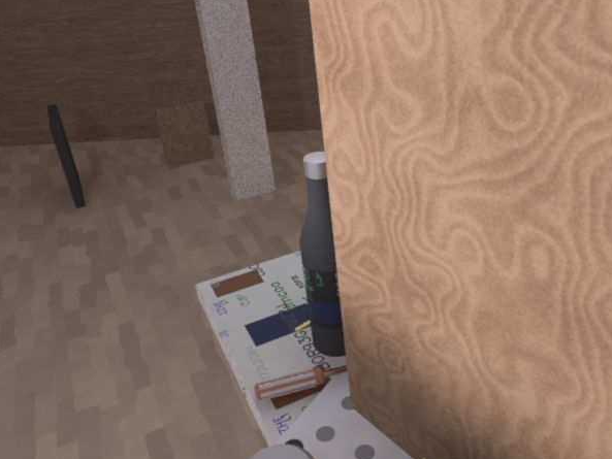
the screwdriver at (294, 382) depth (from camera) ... 608 mm
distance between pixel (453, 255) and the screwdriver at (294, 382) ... 290 mm
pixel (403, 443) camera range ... 531 mm
